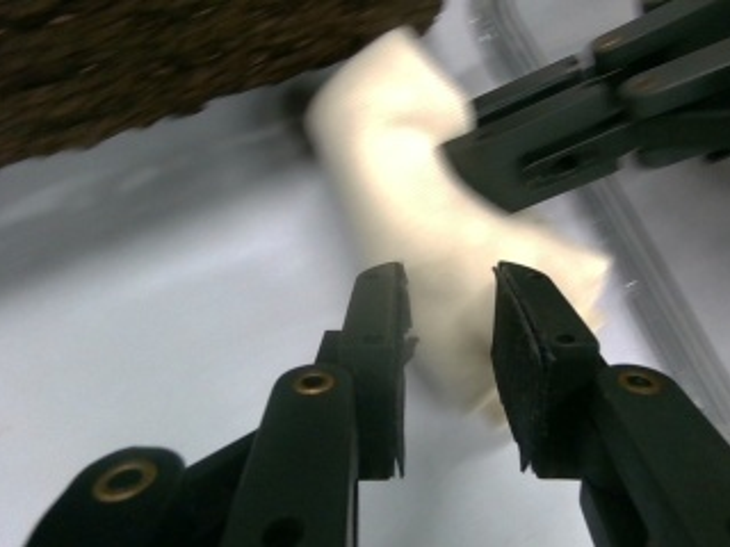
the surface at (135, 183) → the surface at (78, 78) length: 2.9cm
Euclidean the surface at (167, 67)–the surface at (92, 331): 6.5cm
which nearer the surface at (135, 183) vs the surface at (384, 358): The surface at (384, 358)
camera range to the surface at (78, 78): 10.9cm
